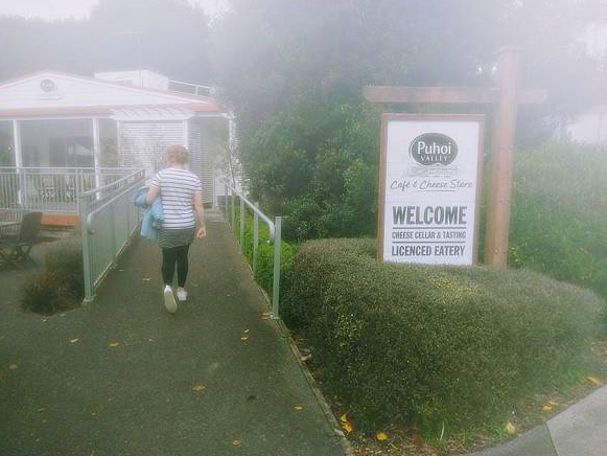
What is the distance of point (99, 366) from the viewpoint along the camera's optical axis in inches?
166

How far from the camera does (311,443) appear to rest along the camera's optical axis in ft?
10.6

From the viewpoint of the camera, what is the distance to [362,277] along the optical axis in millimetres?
4002

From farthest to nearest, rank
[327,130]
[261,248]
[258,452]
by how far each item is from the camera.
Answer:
[327,130] → [261,248] → [258,452]

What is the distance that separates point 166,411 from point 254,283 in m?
3.28

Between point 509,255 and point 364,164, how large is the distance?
7.19ft

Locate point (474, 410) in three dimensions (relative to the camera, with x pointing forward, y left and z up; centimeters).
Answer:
(335, -99, -106)

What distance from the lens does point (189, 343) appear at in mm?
4708

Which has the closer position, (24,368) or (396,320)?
(396,320)

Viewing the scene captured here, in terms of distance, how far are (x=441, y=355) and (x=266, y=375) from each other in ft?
4.55

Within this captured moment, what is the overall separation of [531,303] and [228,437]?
2.03 metres

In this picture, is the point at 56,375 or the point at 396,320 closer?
the point at 396,320

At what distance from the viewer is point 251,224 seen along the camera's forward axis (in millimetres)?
9196

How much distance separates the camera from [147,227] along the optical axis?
5.56 metres

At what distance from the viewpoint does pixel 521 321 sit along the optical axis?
3.49 m

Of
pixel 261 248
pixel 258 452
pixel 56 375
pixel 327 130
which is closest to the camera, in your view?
pixel 258 452

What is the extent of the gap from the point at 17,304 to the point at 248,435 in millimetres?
3732

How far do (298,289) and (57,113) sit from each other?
15.9 meters

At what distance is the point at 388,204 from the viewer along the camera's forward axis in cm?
458

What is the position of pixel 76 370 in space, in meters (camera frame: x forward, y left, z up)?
(4.15, 1.63, -1.02)

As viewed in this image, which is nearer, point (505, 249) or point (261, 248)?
point (505, 249)

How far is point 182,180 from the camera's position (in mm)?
5507

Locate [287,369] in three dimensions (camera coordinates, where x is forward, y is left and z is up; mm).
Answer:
(4254, 115, -1042)
